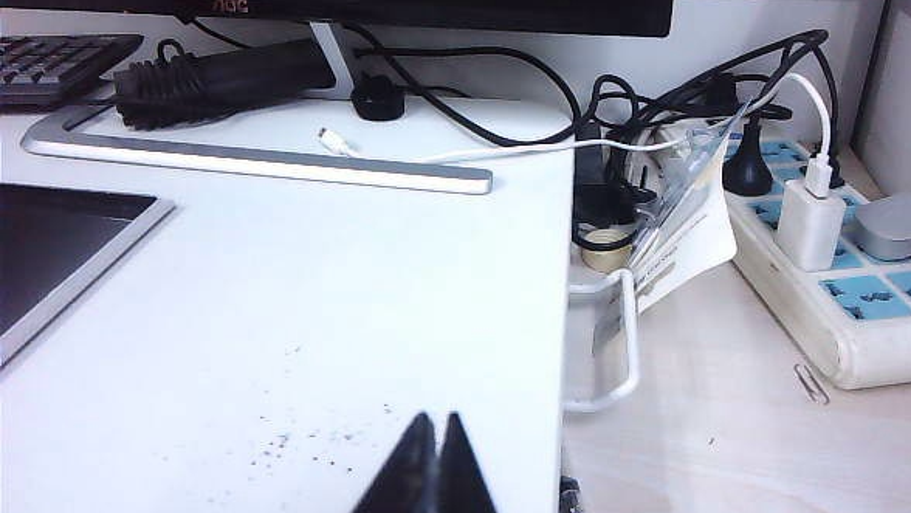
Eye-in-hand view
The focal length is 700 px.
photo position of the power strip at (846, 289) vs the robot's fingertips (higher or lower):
higher
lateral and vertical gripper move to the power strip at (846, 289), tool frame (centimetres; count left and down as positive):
[-18.1, 17.0]
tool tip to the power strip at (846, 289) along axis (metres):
0.217
